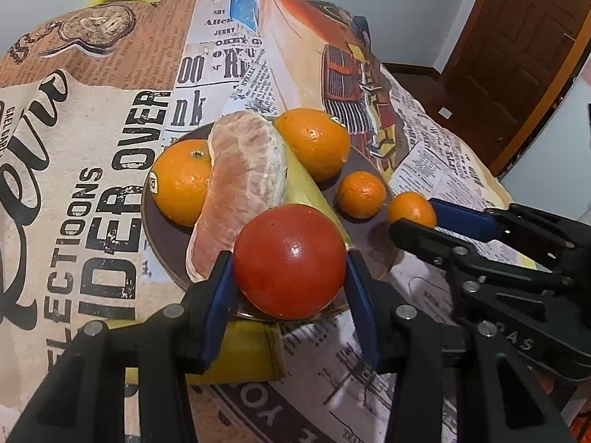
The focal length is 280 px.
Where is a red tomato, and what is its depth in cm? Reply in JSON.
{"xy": [290, 262], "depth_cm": 9.7}
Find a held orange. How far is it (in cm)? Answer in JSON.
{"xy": [411, 209], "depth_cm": 16.1}
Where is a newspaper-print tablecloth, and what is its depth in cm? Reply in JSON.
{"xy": [62, 166], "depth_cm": 19.1}
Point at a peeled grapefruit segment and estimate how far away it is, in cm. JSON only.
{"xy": [241, 193], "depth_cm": 14.9}
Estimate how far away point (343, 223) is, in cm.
21.4
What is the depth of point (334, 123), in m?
0.21
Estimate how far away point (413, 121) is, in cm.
33.6
